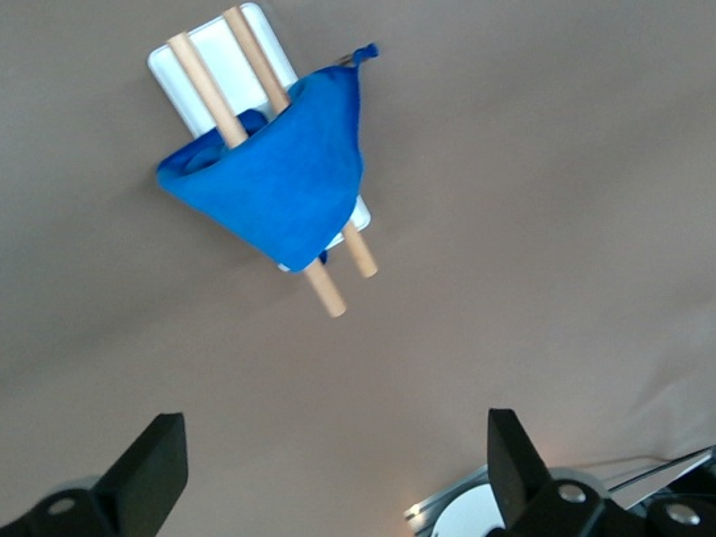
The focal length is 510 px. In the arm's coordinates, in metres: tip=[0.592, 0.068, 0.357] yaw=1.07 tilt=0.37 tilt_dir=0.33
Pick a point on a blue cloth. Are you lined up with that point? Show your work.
Blue cloth: pixel (283, 188)
Spot straight below the gripper: (269, 217)
Gap right in the image ~ 0.012 m
Gap up in the image ~ 0.020 m
Image right, in the arm's axes = (cos(yaw), sin(yaw)) = (cos(1.07), sin(1.07)) = (0.480, 0.877)
Image up, in the arm's axes = (-sin(yaw), cos(yaw)) = (-0.877, 0.480)
Move = gap right * image right + gap up * image up = 0.012 * (0.480, 0.877) + 0.020 * (-0.877, 0.480) = (-0.012, 0.020) m
Goal = tip + move = (0.592, 0.068) + (-0.012, 0.020) = (0.580, 0.088) m
Length of the move = sqrt((-0.012)**2 + 0.020**2) = 0.023 m
Lined up (within 0.02 m)? 0.023 >= 0.02, so no
